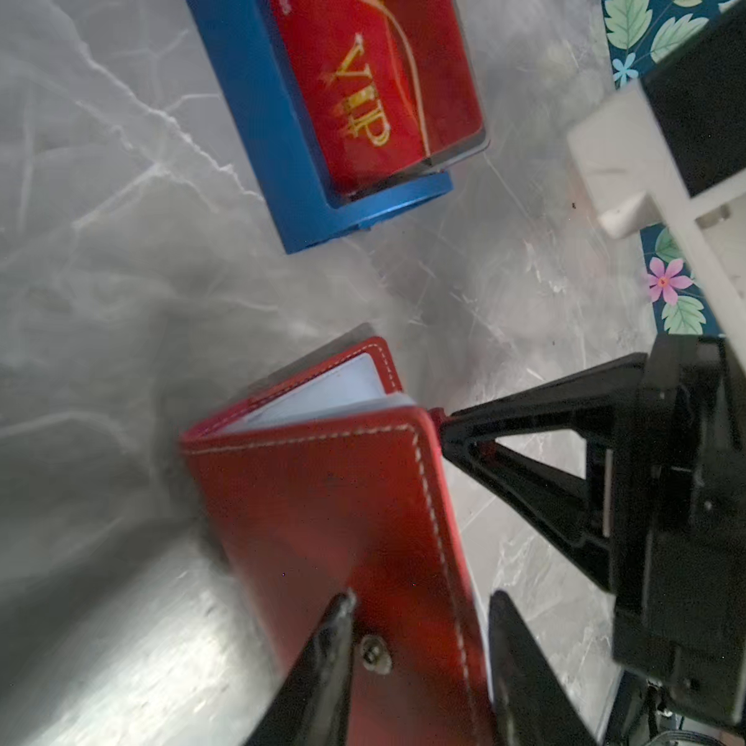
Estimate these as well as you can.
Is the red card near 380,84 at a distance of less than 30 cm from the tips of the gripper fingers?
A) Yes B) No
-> A
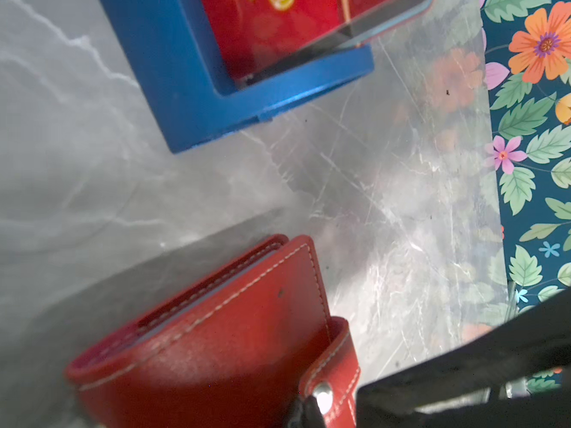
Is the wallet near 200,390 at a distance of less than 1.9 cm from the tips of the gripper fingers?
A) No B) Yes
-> A
